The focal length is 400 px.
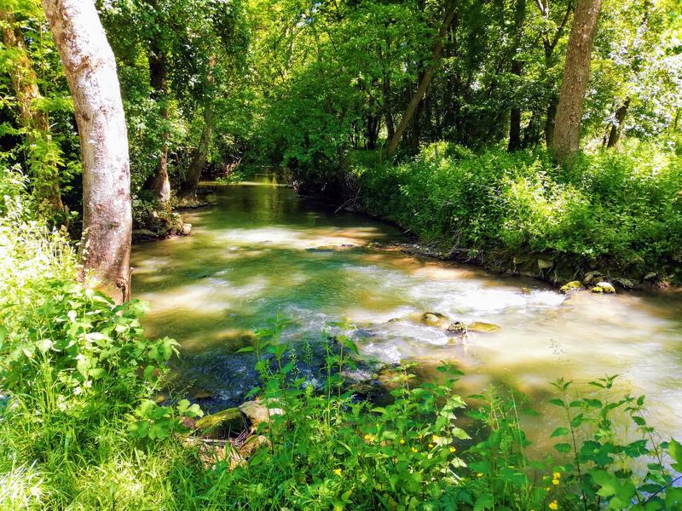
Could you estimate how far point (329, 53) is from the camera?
1686 cm

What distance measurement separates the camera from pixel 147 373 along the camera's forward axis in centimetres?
284

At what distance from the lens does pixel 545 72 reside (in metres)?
16.4

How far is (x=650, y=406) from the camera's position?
14.9 feet

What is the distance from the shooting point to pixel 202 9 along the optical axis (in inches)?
452

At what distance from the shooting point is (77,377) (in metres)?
2.75

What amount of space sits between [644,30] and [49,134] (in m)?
19.6

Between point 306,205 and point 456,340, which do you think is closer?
point 456,340

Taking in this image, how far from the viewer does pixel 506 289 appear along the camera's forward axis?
8.69 meters

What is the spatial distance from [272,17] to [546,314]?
1895 centimetres

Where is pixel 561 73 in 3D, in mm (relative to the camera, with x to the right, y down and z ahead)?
(8636, -7133, 15758)

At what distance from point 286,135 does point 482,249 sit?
36.8 ft

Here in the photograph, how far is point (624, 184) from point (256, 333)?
9461mm

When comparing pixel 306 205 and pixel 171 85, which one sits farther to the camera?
pixel 306 205

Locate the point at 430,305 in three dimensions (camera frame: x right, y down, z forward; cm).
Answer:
(176, 98, 793)

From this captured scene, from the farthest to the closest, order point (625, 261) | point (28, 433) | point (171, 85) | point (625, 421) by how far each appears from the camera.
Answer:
point (171, 85) → point (625, 261) → point (625, 421) → point (28, 433)

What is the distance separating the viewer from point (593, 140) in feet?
77.2

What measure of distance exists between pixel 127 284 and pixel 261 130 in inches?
602

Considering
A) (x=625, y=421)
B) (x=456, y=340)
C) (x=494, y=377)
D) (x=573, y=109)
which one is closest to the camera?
(x=625, y=421)

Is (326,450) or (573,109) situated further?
(573,109)

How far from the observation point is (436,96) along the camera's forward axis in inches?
944

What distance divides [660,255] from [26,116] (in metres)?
12.4

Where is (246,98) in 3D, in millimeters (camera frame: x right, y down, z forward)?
(-4060, -6778, 17328)
